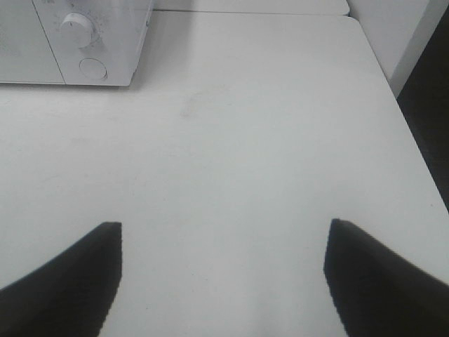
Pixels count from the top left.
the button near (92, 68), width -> Close to 3.5 centimeters.
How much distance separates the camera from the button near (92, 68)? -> Around 48.5 centimeters.
